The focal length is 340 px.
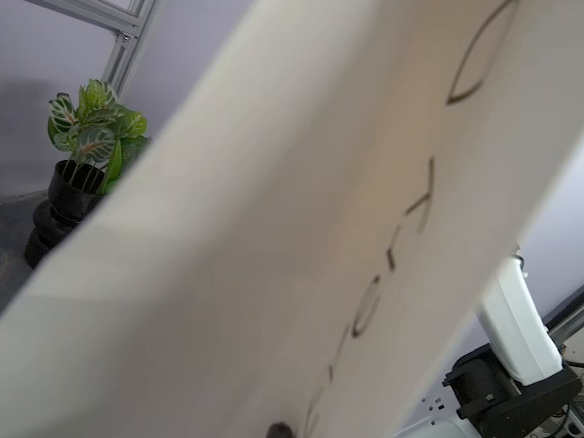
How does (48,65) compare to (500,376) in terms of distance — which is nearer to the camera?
(500,376)

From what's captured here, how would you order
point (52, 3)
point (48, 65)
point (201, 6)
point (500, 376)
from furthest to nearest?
point (201, 6), point (48, 65), point (52, 3), point (500, 376)

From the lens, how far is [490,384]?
0.405 meters

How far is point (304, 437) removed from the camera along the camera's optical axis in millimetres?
81

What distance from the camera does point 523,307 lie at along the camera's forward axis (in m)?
0.353

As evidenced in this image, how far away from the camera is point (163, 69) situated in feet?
2.403

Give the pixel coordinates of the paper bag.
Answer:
[267, 211]

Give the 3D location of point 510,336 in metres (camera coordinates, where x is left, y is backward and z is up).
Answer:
(-0.235, -0.364, -0.119)

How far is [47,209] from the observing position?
56.9 centimetres

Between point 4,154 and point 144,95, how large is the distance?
0.922ft

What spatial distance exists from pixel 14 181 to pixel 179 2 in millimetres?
467

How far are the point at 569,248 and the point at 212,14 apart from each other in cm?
80.4

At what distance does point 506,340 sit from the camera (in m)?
0.366

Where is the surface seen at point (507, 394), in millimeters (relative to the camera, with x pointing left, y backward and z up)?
(-251, -389, -193)

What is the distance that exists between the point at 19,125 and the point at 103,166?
188 mm

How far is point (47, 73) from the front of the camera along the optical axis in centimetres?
61.2

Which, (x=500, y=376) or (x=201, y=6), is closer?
(x=500, y=376)

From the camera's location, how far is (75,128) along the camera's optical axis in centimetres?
52.1
